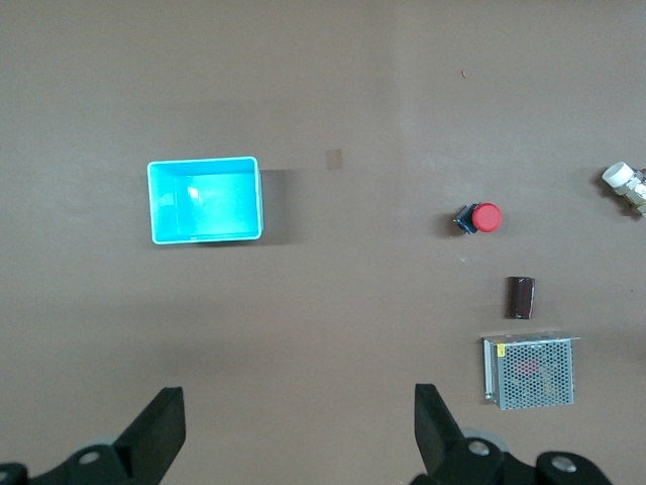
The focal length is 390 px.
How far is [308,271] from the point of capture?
59.0 cm

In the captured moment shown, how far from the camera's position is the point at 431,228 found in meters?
0.590

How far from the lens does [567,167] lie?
589mm

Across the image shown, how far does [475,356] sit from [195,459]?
461 mm

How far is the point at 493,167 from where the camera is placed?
0.587 meters

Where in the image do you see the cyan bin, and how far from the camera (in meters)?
(204, 200), 0.582 meters

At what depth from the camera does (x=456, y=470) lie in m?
0.096

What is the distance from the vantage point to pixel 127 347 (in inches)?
23.23

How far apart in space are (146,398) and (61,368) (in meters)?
0.138

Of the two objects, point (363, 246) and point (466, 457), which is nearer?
point (466, 457)

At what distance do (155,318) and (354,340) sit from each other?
30.3cm

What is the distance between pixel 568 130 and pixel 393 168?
273mm

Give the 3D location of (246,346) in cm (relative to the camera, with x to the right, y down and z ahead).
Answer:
(-12.0, 15.0, 59.3)

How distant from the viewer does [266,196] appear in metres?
0.583

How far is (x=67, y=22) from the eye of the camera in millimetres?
566

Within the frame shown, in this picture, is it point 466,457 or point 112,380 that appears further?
point 112,380

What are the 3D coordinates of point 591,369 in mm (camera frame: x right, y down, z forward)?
(414, 191, 604)
